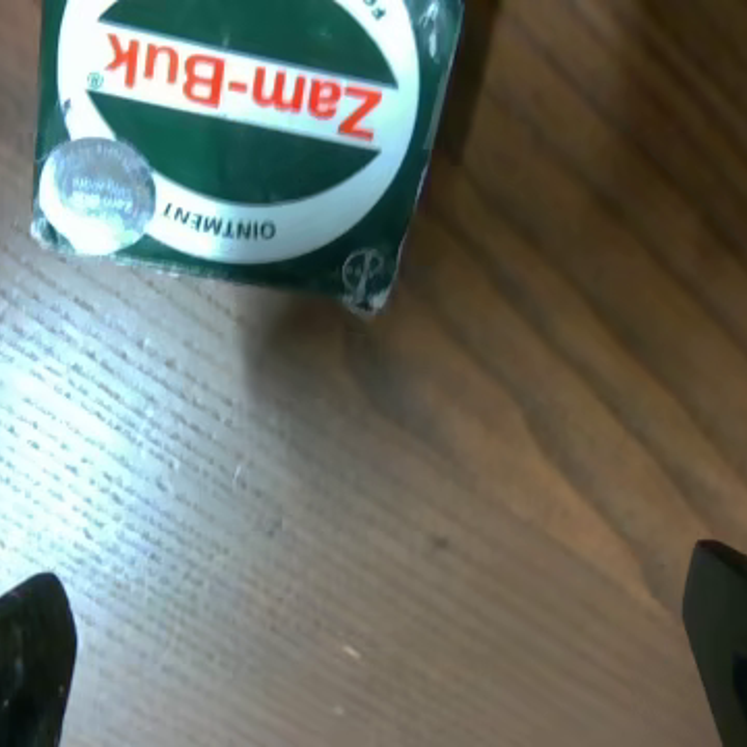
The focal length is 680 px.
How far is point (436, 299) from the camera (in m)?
0.140
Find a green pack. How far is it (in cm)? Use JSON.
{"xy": [237, 113], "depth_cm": 10.5}
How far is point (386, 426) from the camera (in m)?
0.148
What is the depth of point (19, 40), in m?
0.121
